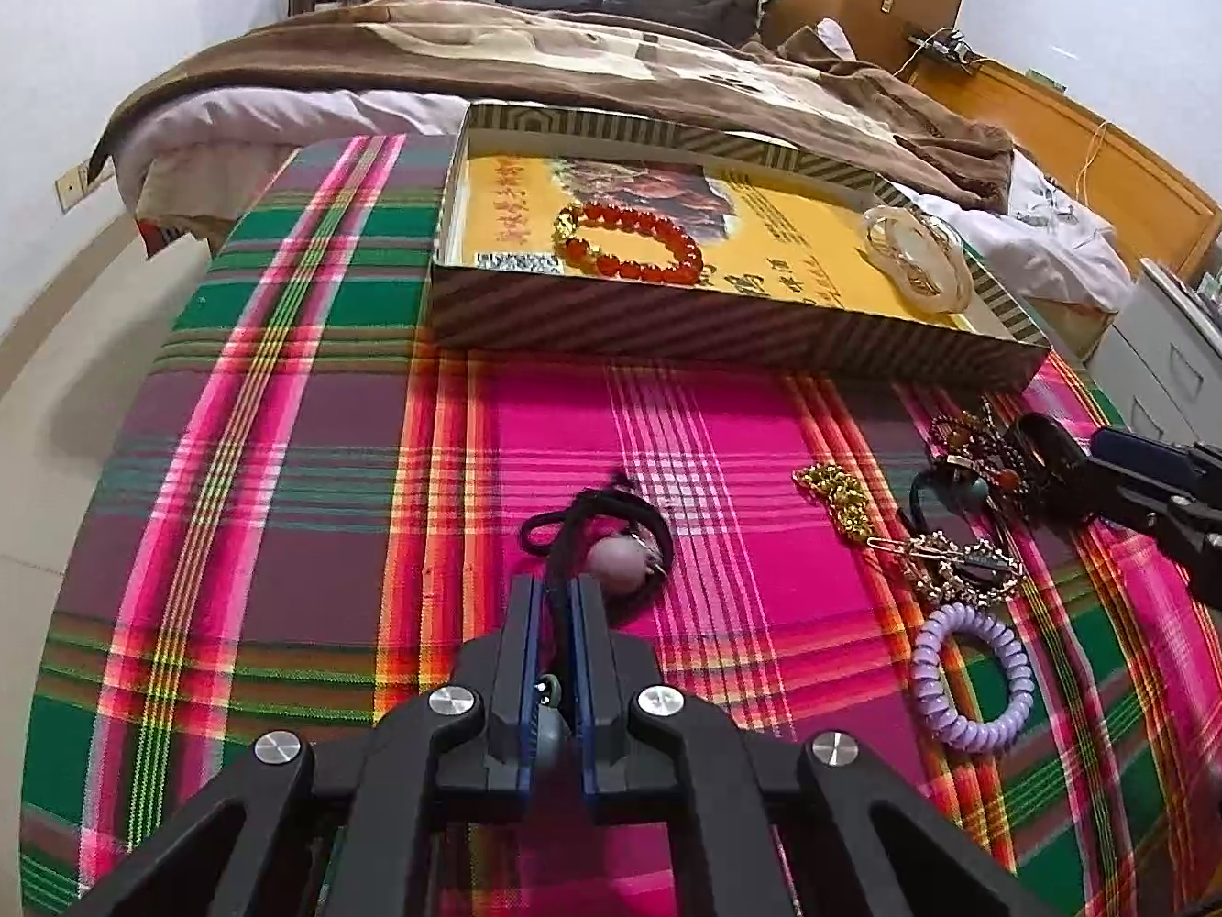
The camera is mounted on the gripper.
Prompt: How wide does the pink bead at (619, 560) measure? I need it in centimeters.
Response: 1.6 centimeters.

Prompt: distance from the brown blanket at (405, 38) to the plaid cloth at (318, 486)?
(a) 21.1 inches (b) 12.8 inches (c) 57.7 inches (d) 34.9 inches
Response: (d)

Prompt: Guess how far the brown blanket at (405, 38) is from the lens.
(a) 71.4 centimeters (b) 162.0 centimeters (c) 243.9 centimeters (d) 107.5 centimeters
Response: (a)

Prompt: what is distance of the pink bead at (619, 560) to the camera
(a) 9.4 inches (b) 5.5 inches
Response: (b)

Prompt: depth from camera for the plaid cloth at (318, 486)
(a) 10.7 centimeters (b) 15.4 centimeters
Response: (b)

